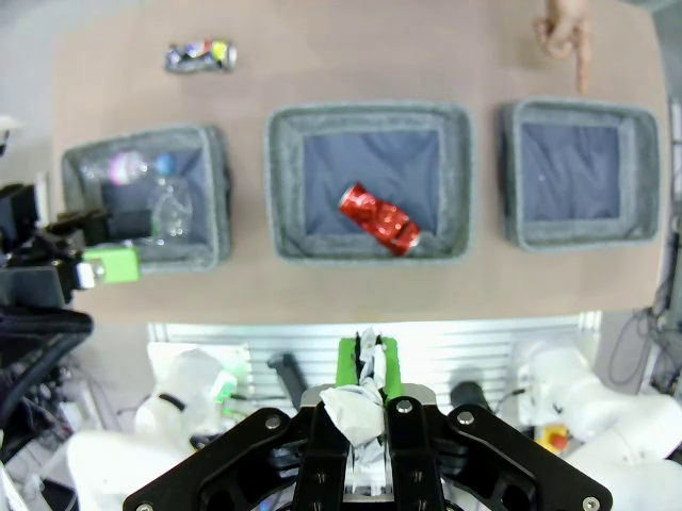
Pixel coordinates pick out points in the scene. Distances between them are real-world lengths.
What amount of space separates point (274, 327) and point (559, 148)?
652 mm

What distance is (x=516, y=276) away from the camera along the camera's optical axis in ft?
2.01

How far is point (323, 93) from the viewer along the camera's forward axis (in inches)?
22.09

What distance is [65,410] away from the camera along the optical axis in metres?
1.85

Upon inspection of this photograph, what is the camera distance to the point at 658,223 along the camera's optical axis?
50.2 cm

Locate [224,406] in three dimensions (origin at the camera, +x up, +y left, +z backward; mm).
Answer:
(-320, 270, -797)

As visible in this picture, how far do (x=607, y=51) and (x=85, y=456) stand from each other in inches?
44.51

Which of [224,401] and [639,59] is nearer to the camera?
[639,59]

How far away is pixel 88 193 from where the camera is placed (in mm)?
591

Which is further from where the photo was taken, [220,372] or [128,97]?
[220,372]

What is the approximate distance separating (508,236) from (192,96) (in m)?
0.56

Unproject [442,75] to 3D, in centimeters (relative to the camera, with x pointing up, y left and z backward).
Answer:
(29.2, -15.1, -54.5)

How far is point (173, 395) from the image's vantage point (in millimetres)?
661

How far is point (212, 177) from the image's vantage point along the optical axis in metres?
0.54

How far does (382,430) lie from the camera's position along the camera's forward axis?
106 mm

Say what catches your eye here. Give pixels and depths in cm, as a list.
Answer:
- crumpled white paper wad [354,409]: 11.0 cm

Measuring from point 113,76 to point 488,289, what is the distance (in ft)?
2.52

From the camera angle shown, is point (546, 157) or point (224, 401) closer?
point (546, 157)
